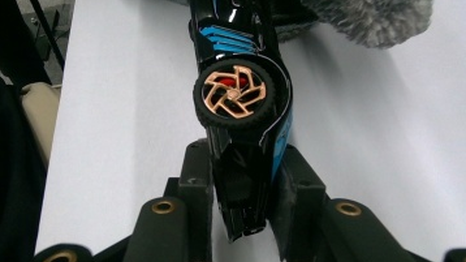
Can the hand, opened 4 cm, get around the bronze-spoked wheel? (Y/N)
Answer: Y
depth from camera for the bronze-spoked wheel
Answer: Somewhere near 7.3 cm.
